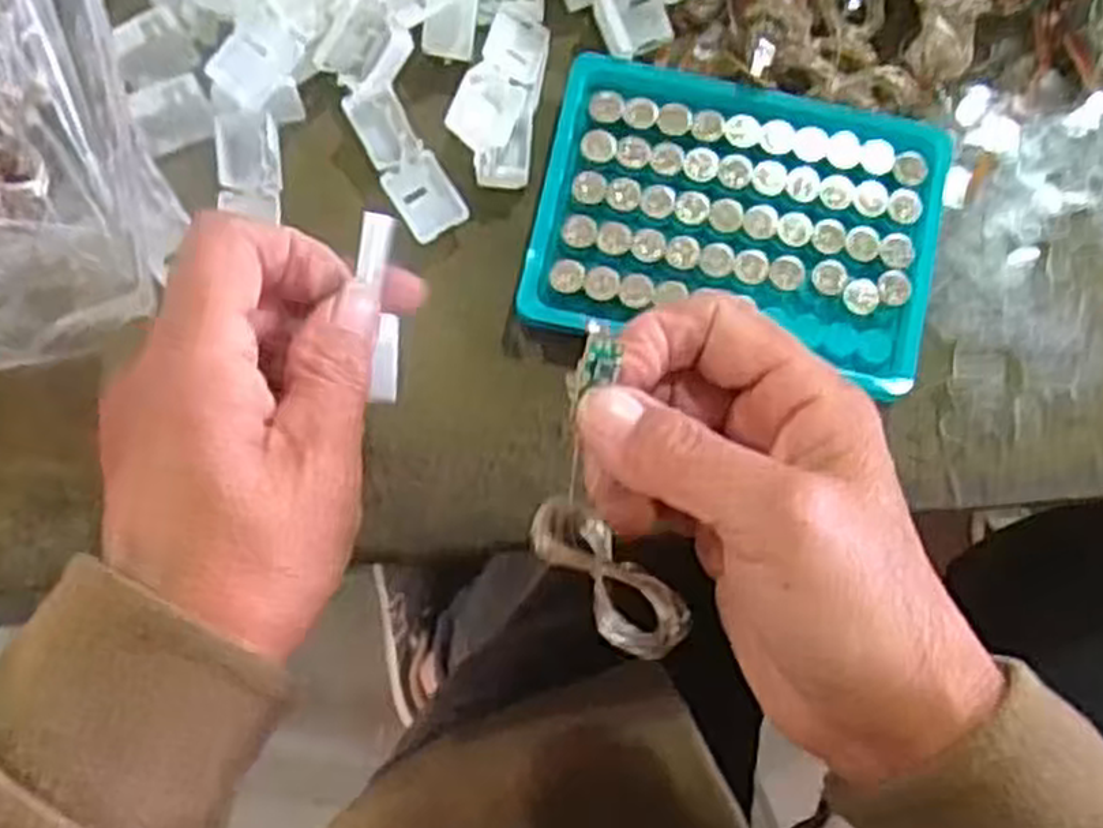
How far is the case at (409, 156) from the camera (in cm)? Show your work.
Opposite edges: (357, 91), (447, 232)
Actual size ≈ 5.5 cm
Size in pixels = √((447 − 357)² + (232 − 91)²) = 167 px
Focal length ≈ 1050 px
Depth = focal length × actual size ÷ size in pixels = 1050 × 5.5 ÷ 167 = 34.6 cm
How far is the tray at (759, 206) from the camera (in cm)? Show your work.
Opposite edges: (542, 184), (935, 269)
Actual size ≈ 13.2 cm
Size in pixels = √((935 − 542)² + (269 − 184)²) = 402 px
Depth = focal length × actual size ÷ size in pixels = 1050 × 13.2 ÷ 402 = 34.5 cm
